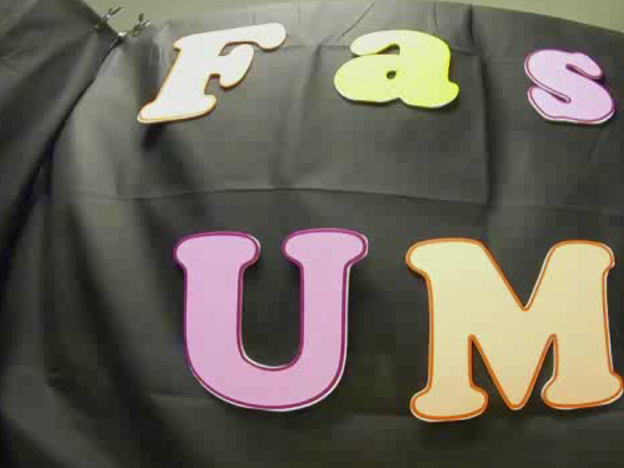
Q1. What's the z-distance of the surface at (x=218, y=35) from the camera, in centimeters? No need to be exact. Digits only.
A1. 86

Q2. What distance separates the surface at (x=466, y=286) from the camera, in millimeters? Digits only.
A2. 616

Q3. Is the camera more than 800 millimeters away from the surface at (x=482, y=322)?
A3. no

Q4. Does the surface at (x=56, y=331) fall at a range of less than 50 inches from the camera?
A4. yes

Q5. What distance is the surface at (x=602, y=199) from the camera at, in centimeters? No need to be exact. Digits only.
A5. 62

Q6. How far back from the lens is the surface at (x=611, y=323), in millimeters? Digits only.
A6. 549

